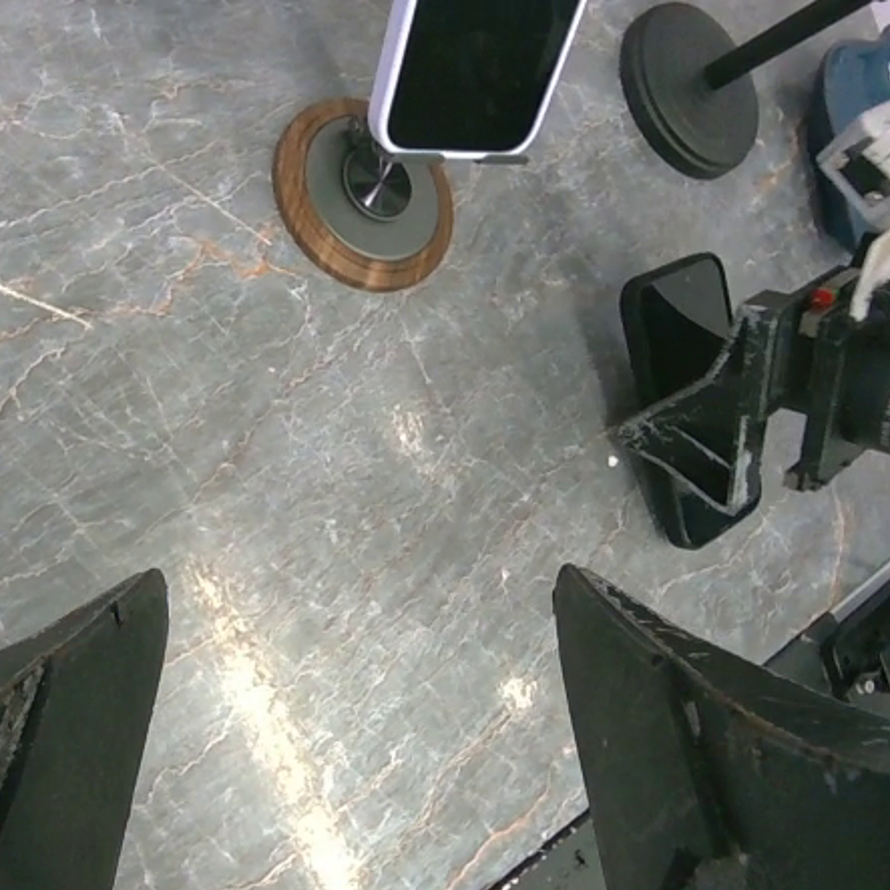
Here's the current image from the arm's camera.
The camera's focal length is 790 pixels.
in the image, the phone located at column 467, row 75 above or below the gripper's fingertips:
Above
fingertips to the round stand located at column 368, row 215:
254 mm
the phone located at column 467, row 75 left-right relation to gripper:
Right
